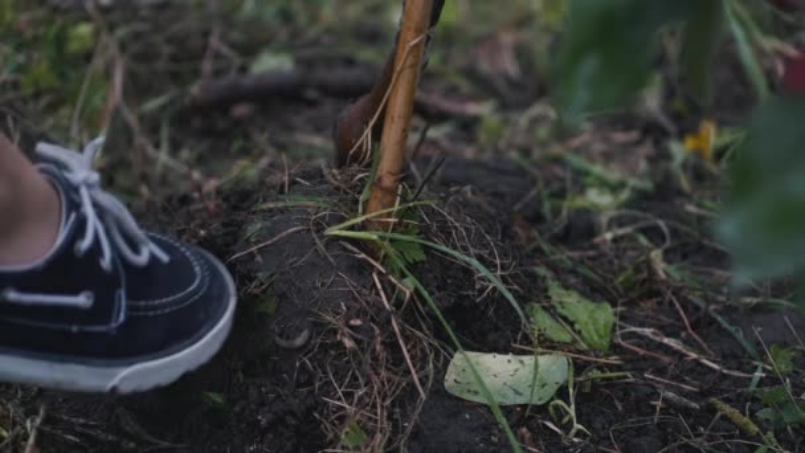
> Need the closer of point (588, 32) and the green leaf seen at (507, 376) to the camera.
point (588, 32)
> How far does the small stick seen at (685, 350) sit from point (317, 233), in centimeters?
33.1cm
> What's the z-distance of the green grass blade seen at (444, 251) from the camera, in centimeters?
108.4cm
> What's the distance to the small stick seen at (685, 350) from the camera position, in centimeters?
115.2cm
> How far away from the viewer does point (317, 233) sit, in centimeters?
108.3cm
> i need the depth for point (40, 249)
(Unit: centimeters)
97.6cm
